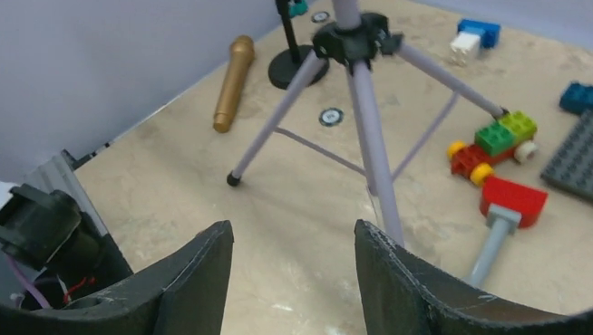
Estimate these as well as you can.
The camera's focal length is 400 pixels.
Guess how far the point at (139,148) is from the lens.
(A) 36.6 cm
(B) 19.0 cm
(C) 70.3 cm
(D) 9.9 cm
(C) 70.3 cm
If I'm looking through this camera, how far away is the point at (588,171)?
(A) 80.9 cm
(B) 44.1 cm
(B) 44.1 cm
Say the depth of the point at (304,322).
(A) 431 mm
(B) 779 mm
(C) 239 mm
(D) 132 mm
(A) 431 mm
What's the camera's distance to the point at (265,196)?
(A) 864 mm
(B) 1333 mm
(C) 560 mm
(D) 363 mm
(C) 560 mm
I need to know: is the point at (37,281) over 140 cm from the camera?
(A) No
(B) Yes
(A) No
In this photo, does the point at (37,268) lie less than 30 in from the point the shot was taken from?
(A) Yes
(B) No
(A) Yes
